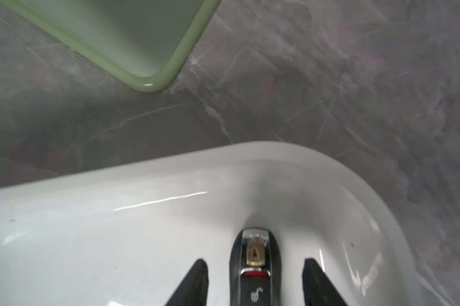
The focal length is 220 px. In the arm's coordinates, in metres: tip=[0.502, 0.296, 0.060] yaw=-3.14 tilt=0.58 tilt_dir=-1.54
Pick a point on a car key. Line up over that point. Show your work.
Car key: pixel (256, 298)
Where the gripper would land: (249, 253)
Error right in the image ≈ 0.003 m
Error up in the image ≈ -0.021 m
Image right, in the arm's axes = (cos(yaw), sin(yaw)) = (cos(-3.14), sin(-3.14)) = (-1.000, -0.002)
Image up, in the arm's axes = (-sin(yaw), cos(yaw)) = (0.002, -1.000)
Move = error right * image right + error up * image up = 0.003 * (-1.000, -0.002) + (-0.021) * (0.002, -1.000) = (-0.003, 0.021) m
New position = tip + move = (0.502, 0.296) + (-0.003, 0.021) = (0.499, 0.317) m
Distance to move = sqrt((-0.003)^2 + 0.021^2) = 0.021 m
Lined up before the move (within 0.02 m)? 0.021 >= 0.02, so no
